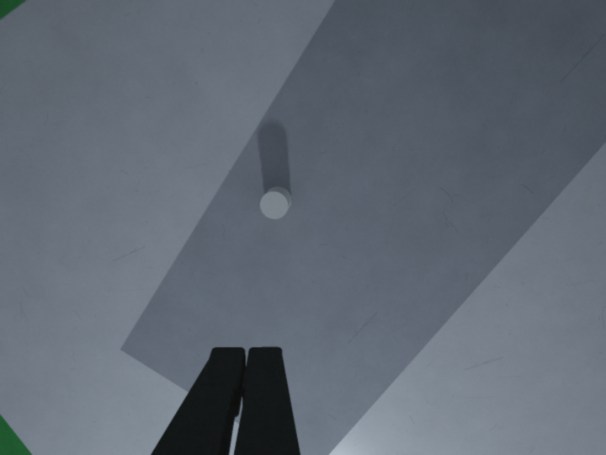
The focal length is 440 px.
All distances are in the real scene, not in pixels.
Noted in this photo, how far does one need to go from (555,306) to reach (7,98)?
1.814 feet

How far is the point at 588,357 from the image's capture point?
1.386 ft

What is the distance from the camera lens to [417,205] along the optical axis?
0.398 meters

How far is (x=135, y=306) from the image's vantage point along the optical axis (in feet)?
1.496

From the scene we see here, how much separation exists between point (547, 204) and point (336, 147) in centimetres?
19.4

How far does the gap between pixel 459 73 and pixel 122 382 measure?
0.464 meters

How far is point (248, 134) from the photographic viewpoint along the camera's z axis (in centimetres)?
39.6

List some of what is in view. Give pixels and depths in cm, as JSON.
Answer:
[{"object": "cap", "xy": [275, 202], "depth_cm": 38.5}]

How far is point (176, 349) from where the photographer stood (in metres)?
0.465

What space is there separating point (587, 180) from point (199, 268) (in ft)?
1.201

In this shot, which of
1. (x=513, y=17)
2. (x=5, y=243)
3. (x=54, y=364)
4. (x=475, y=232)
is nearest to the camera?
(x=513, y=17)

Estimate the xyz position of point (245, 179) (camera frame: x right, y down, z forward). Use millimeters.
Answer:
(-54, -45, 407)

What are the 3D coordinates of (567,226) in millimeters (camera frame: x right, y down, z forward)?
(238, -1, 391)

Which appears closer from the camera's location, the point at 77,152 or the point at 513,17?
the point at 513,17

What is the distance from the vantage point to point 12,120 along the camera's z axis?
414mm

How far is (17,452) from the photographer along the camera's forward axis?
152.9cm

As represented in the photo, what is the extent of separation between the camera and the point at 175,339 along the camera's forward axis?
1.515ft

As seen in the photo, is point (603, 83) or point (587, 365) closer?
point (603, 83)
